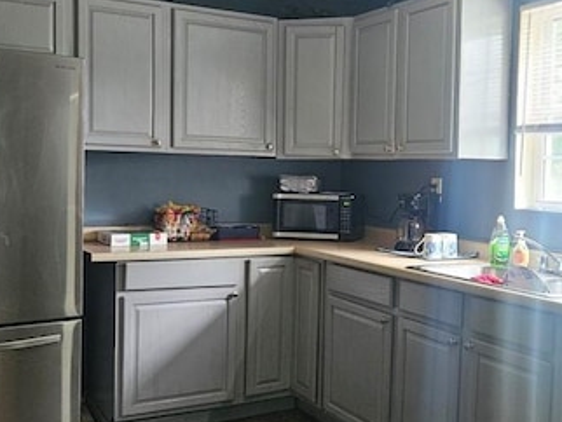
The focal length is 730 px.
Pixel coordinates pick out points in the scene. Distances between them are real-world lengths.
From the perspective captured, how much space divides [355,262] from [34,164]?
1409mm

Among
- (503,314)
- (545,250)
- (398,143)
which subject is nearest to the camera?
(503,314)

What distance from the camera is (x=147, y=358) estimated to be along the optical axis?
3553mm

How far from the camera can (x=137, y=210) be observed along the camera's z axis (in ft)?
13.7

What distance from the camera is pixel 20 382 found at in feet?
10.3

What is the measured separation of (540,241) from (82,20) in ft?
7.99

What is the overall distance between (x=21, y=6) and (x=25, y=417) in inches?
74.0

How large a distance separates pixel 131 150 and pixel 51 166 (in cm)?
77

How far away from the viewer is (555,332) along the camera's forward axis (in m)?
2.24

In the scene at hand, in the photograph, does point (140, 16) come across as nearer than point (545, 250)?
No

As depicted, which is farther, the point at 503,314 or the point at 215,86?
the point at 215,86

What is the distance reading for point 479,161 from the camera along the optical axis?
137 inches

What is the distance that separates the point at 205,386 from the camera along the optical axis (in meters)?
3.69

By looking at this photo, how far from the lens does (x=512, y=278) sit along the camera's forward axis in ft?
8.54

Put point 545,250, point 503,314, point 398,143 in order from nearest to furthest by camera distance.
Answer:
point 503,314
point 545,250
point 398,143

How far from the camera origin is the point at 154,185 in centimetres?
421

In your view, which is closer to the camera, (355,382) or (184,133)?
(355,382)

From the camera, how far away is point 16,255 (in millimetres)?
3094

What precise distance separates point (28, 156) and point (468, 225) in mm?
2029

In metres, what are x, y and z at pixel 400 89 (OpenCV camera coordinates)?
(0.60, -0.61, 3.61)

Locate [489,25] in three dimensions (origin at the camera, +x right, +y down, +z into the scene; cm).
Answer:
(95, -85, 324)

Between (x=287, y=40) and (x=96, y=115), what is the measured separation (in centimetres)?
113

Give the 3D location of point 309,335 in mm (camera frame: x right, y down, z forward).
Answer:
(151, 634, 3717)
